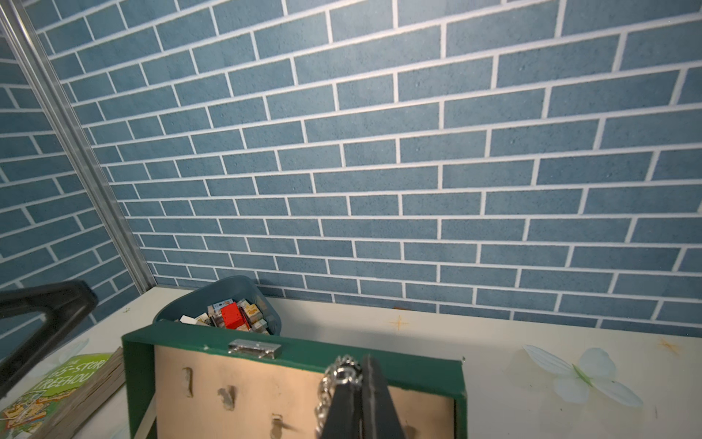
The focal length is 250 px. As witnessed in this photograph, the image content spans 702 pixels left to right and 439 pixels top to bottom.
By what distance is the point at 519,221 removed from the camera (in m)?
0.369

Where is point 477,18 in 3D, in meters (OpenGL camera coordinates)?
(0.147, 0.233, -0.294)

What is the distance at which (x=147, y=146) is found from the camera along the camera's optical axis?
1.720 ft

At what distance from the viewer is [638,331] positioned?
1.264 ft

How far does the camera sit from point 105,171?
0.589 meters

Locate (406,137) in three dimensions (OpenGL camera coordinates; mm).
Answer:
(78, 127, -372)

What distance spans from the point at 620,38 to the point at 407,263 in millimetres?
367

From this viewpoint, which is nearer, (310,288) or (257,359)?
(257,359)

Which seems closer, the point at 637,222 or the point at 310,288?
the point at 637,222

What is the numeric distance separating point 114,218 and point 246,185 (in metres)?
0.415

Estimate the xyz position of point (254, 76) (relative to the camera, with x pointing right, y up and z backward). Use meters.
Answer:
(-0.164, 0.231, -0.404)

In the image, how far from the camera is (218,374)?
0.178m

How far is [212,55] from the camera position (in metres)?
0.410

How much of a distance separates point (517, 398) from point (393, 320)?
0.197 m

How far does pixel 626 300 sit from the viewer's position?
1.212ft

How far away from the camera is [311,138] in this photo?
417 millimetres

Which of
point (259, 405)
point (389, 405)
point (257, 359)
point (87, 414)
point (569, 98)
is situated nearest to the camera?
point (389, 405)

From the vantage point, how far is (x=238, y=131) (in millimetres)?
450

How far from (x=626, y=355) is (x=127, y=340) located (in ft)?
1.893

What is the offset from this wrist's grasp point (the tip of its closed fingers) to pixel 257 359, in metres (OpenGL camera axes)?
(-0.058, -0.022, -0.049)

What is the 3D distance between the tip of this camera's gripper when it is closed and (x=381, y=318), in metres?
0.378

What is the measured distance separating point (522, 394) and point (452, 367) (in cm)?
28.4

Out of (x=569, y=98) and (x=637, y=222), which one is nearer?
(x=569, y=98)

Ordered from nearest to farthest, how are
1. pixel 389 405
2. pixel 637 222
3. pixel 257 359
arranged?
pixel 389 405, pixel 257 359, pixel 637 222

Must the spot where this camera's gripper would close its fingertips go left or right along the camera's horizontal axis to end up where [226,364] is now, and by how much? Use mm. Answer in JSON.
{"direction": "left", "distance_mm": 91}

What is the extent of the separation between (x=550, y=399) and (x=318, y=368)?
0.342m

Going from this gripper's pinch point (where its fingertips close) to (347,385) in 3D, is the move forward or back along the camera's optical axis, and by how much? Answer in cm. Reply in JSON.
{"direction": "back", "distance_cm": 1.7}
